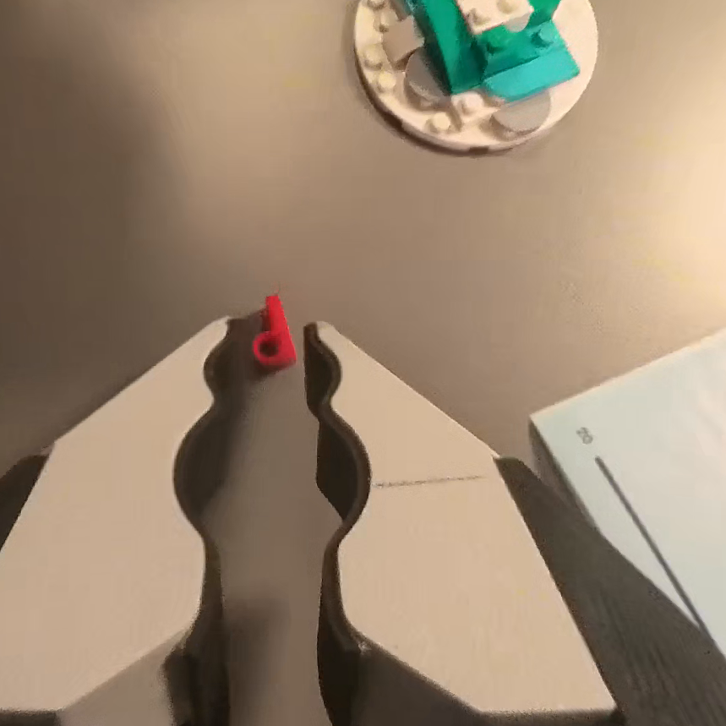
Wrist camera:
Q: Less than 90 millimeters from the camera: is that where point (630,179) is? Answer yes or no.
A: no
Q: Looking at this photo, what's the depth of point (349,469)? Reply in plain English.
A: Measured from the camera, point (349,469) is 100 millimeters away.
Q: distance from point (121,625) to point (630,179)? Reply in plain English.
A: The distance separating point (121,625) and point (630,179) is roughly 171 millimeters.
